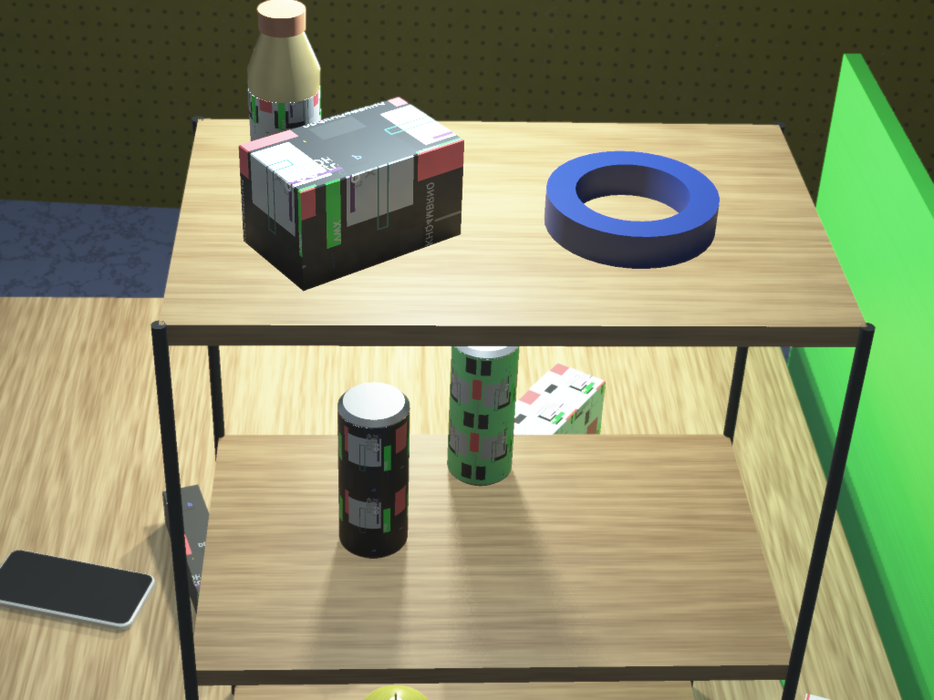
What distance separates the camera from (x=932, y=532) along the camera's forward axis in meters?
1.616

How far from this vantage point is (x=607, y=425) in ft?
6.216

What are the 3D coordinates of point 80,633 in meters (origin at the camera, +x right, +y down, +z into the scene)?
(-0.378, 0.278, 1.590)

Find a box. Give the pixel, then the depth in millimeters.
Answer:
(351, 191), 990 millimeters

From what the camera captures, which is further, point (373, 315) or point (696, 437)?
point (696, 437)

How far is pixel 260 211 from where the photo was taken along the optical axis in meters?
1.016

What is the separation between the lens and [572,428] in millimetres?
1669

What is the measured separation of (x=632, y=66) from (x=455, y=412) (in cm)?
255.6

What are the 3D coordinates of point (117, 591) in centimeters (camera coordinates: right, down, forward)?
(-35.1, 24.3, 162.8)

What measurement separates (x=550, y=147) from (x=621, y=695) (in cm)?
59.7

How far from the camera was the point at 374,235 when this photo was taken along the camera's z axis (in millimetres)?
1019

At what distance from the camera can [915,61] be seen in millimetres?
3675

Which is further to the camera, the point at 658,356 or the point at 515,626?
the point at 658,356

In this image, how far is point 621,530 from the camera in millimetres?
1278

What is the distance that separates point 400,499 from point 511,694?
0.387 metres

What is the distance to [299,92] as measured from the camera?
103.8cm

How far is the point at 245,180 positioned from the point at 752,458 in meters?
0.982

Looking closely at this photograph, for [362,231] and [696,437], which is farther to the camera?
[696,437]
